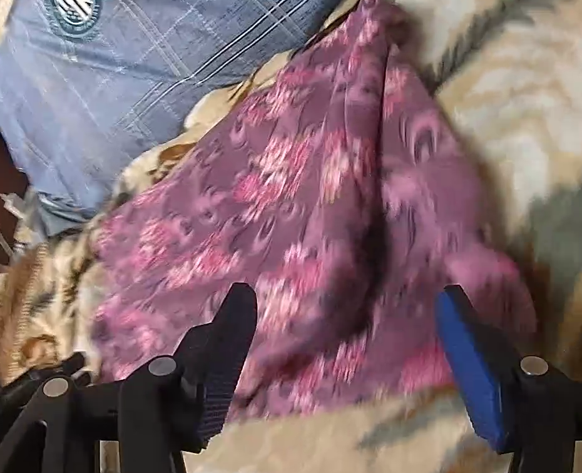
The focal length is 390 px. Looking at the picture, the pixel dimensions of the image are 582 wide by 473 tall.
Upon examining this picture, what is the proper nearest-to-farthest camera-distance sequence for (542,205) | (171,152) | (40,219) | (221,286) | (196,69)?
1. (542,205)
2. (221,286)
3. (196,69)
4. (171,152)
5. (40,219)

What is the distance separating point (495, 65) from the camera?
15.9cm

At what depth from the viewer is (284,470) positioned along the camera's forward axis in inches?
7.40

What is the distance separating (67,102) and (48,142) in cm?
13.4

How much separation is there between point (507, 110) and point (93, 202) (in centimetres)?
72.8

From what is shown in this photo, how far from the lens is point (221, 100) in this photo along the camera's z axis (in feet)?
1.44

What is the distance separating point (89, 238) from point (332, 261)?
0.54 meters

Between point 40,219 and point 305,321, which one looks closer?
point 305,321

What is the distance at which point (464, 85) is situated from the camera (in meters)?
0.17

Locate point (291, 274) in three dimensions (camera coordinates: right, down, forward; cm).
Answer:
(0.0, 1.9, 19.6)

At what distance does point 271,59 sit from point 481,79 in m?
0.28

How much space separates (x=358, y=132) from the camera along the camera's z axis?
0.19 metres

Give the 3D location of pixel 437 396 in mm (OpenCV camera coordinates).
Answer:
(58, 69, 144)

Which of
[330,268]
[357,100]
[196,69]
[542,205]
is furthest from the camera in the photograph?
[196,69]

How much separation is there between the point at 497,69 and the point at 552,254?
0.10 meters

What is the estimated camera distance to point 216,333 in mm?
95

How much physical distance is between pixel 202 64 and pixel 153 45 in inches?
3.25

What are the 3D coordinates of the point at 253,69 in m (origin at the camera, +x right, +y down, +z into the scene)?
(-0.048, -0.194, 0.422)

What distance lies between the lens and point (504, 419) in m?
0.06

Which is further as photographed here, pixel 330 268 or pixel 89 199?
pixel 89 199

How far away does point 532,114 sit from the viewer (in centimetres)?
14.7

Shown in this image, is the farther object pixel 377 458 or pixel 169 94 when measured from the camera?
pixel 169 94

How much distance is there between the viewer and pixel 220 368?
0.295 feet
